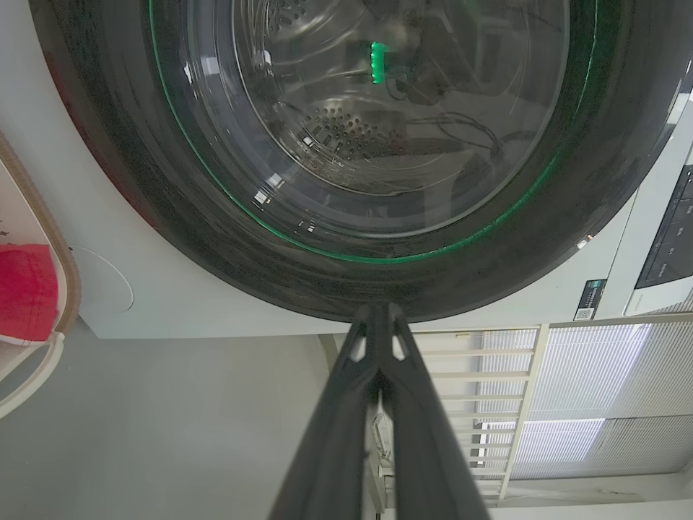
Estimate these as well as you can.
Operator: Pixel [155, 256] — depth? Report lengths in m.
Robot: Approximately 0.43 meters.
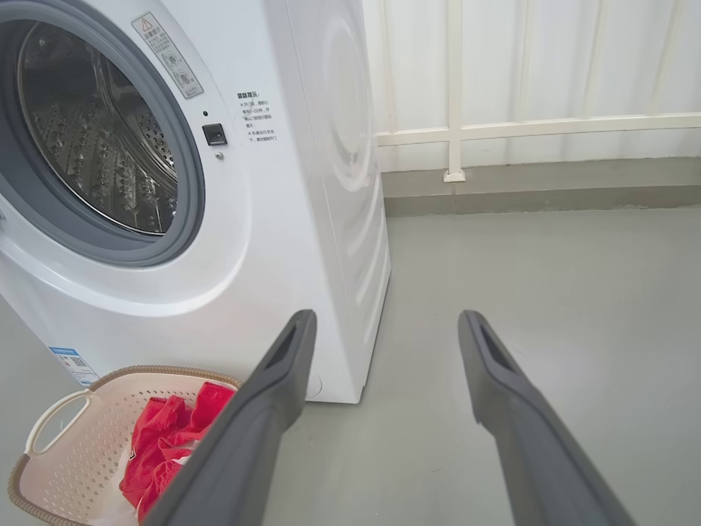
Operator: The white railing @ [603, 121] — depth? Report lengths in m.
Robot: Approximately 1.11 meters.
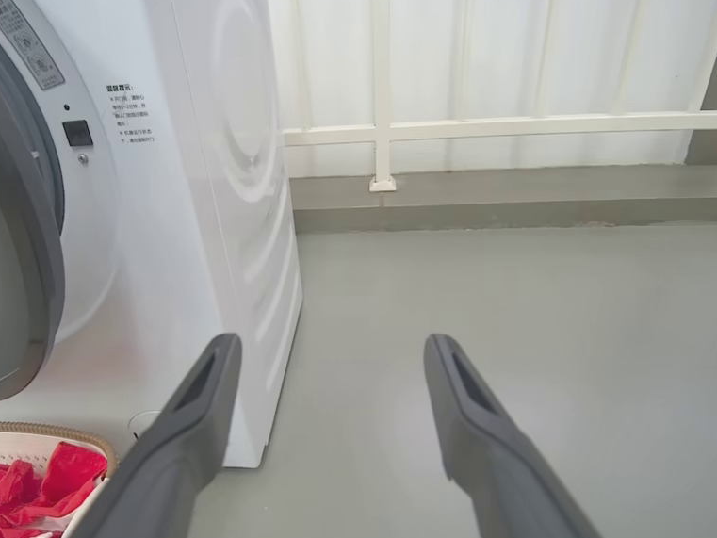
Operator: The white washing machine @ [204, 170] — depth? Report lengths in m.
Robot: Approximately 0.45 meters.
